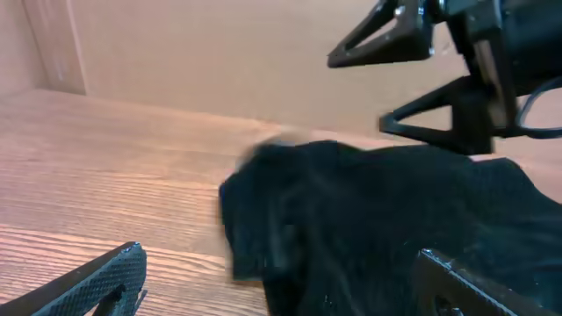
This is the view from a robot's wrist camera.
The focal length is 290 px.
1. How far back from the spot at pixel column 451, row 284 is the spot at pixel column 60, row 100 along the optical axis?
20.4 inches.
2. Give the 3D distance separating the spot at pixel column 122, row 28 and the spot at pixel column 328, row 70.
16.3 inches.
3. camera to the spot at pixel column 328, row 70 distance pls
22.4 inches.
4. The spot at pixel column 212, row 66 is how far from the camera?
22.8 inches.
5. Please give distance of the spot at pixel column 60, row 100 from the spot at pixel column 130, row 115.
6.6 inches.
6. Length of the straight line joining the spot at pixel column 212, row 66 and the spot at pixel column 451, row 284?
22.9 inches.
